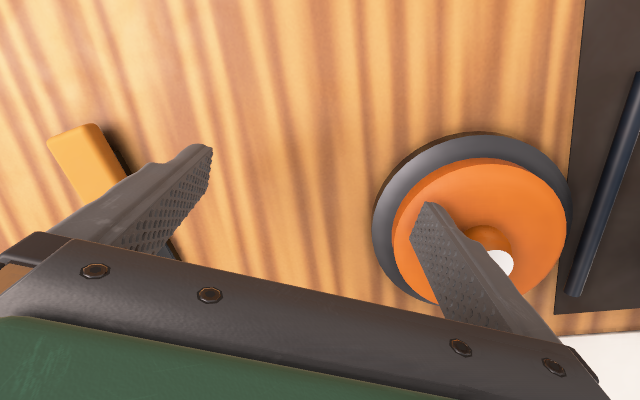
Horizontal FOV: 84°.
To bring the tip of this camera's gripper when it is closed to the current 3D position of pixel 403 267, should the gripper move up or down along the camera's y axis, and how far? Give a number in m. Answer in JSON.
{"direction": "down", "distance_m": 0.043}

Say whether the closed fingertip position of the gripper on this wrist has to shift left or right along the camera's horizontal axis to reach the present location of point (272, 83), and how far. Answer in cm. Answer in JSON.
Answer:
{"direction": "left", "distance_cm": 2.5}

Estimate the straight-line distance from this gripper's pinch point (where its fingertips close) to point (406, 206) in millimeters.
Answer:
54

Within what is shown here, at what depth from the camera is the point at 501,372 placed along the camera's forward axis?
0.068 meters

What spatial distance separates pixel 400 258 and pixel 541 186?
84 mm

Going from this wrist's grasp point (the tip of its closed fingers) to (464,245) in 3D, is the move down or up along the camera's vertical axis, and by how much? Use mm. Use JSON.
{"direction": "down", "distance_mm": 21}

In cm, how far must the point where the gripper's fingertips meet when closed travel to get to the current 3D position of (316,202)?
4.7

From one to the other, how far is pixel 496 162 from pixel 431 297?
0.089 meters

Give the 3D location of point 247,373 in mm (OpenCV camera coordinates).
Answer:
(-11, 26, 53)

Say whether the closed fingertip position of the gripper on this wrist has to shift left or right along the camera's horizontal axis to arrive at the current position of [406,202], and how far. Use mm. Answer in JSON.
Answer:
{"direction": "right", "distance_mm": 52}

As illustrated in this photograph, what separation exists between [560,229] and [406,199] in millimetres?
84

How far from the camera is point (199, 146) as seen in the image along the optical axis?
0.554 ft

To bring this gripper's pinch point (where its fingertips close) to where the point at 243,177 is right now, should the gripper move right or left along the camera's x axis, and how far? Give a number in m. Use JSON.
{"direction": "left", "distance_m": 0.047}

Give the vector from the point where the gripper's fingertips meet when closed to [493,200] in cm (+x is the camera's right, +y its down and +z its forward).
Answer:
(9.5, 0.3, 0.6)

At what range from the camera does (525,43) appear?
0.188 m

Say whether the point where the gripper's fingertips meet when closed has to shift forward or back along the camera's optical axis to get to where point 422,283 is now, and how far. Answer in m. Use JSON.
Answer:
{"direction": "forward", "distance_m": 0.030}

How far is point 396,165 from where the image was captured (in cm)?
21.9

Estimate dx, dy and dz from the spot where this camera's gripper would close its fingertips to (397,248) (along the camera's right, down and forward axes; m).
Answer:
(0.048, 0.031, 0.025)

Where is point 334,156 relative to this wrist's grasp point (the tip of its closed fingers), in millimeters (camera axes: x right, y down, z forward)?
(11, -24, 34)

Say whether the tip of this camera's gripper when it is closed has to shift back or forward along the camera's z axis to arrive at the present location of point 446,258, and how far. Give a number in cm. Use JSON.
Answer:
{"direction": "back", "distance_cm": 3.8}
